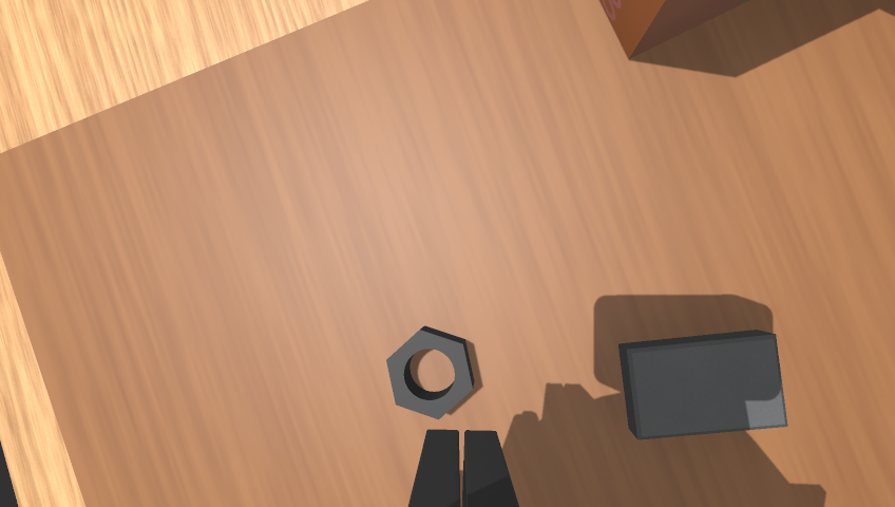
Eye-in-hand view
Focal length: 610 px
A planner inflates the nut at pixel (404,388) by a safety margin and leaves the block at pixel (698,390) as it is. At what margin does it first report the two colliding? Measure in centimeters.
5

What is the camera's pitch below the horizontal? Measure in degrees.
85

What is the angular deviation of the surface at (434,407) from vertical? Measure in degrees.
90

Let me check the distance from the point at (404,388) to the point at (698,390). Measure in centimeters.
9

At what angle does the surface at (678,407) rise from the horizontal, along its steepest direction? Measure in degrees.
0

